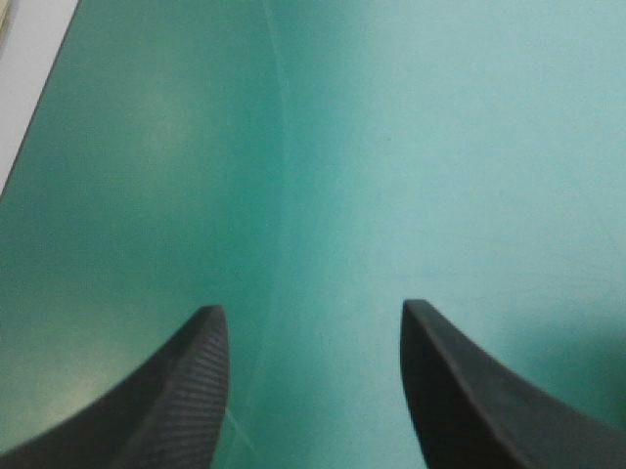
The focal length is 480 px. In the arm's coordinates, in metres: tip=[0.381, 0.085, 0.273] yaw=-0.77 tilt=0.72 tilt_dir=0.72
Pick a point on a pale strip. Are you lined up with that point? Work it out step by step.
Pale strip: pixel (15, 59)
Where the gripper would land, going straight down: (292, 368)
Offset right in the image ≈ -0.211 m
Offset up in the image ≈ 0.234 m
Image right, in the arm's axes = (cos(yaw), sin(yaw)) = (cos(-0.77), sin(-0.77)) = (0.718, -0.696)
Image up, in the arm's axes = (-sin(yaw), cos(yaw)) = (0.696, 0.718)
Move = offset right · image right + offset up · image up = -0.211 · (0.718, -0.696) + 0.234 · (0.696, 0.718) = (0.011, 0.315) m
Target = tip + move = (0.381, 0.085) + (0.011, 0.315) = (0.392, 0.400) m
Length of the move = √(0.011² + 0.315²) = 0.315 m
Lined up (within 0.02 m)? 0.315 ≥ 0.02, so no
